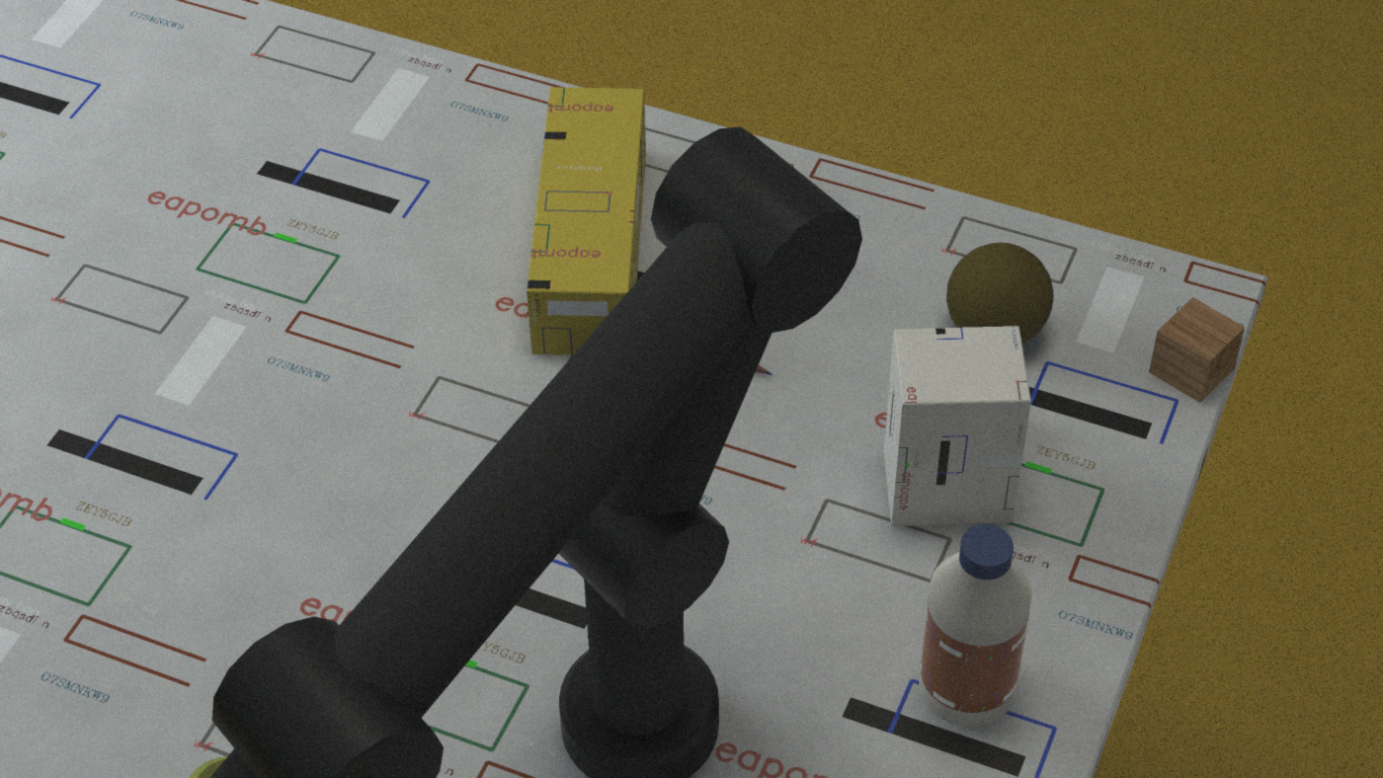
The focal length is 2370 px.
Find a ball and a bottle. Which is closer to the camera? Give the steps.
Ball: at (1001, 289), depth ≈ 158.2 cm
Bottle: at (975, 630), depth ≈ 135.9 cm
Depths: 135.9 < 158.2
Closer to the camera: bottle
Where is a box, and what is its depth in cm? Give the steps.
Pixel: (586, 213)
Edges: (535, 217), (640, 225)
Apparent size = √((640 - 535)² + (225 - 217)²) = 105 px
Actual size ≈ 7.3 cm
Distance = focal length × actual size / apparent size = 2370 × 7.3 / 105 = 164.8 cm
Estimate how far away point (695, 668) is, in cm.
142.0
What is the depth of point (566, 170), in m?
1.663
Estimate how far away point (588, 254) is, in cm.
160.8
